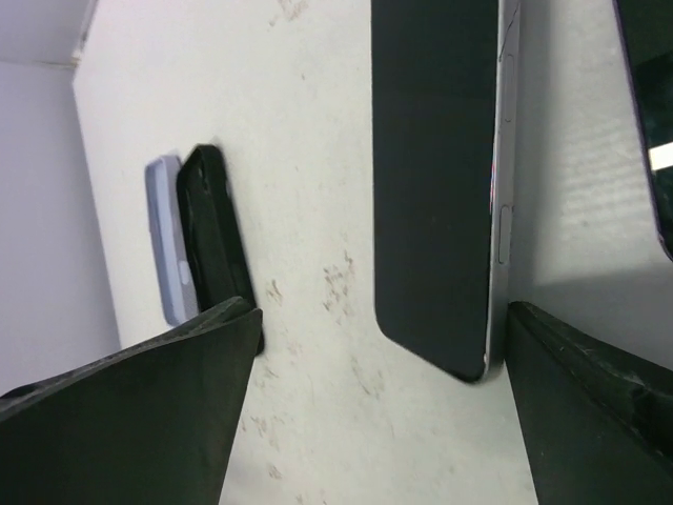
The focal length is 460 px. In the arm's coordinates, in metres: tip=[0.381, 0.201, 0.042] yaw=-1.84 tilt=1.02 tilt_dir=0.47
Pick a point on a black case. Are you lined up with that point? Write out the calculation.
Black case: at (215, 249)
Spot straight below the gripper: (427, 294)
Gap right in the image ≈ -0.216 m
Gap up in the image ≈ -0.015 m, ignoring height (the point only appears above the landing spot because of the viewpoint)
Image right, in the arm's axes = (cos(yaw), sin(yaw)) = (cos(-1.84), sin(-1.84)) = (-0.266, -0.964)
Image up, in the arm's axes = (-sin(yaw), cos(yaw)) = (0.964, -0.266)
Move = gap right × image right + gap up × image up = -0.216 × (-0.266, -0.964) + (-0.015) × (0.964, -0.266) = (0.043, 0.212) m
New position = tip + move = (0.381, 0.201) + (0.043, 0.212) = (0.424, 0.413) m
Length of the move = √(0.043² + 0.212²) = 0.216 m
Lined up (within 0.02 m)? 0.216 ≥ 0.02, so no
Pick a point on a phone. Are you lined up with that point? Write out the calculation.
Phone: at (444, 41)
Spot straight below the gripper: (427, 294)
Gap right in the image ≈ 0.004 m
Gap up in the image ≈ 0.085 m
Image right, in the arm's axes = (cos(yaw), sin(yaw)) = (cos(-1.84), sin(-1.84)) = (-0.266, -0.964)
Image up, in the arm's axes = (-sin(yaw), cos(yaw)) = (0.964, -0.266)
Move = gap right × image right + gap up × image up = 0.004 × (-0.266, -0.964) + 0.085 × (0.964, -0.266) = (0.081, -0.026) m
New position = tip + move = (0.381, 0.201) + (0.081, -0.026) = (0.462, 0.175) m
Length of the move = √(0.081² + (-0.026)²) = 0.085 m
Lined up (within 0.02 m)? 0.085 ≥ 0.02, so no
